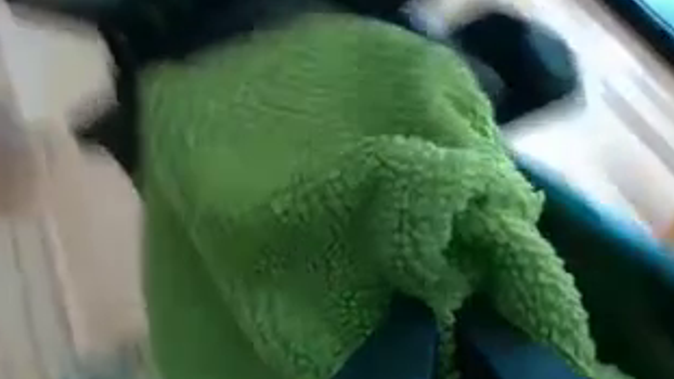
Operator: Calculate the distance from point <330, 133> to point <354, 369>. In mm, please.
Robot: roughly 40 millimetres
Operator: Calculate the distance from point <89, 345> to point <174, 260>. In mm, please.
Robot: roughly 166 millimetres
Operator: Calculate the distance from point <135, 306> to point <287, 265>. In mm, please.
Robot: roughly 192 millimetres
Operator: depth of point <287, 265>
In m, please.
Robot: roughly 0.103 metres
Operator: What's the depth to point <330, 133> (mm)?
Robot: roughly 105 millimetres
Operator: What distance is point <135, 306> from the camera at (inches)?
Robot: roughly 10.9 inches
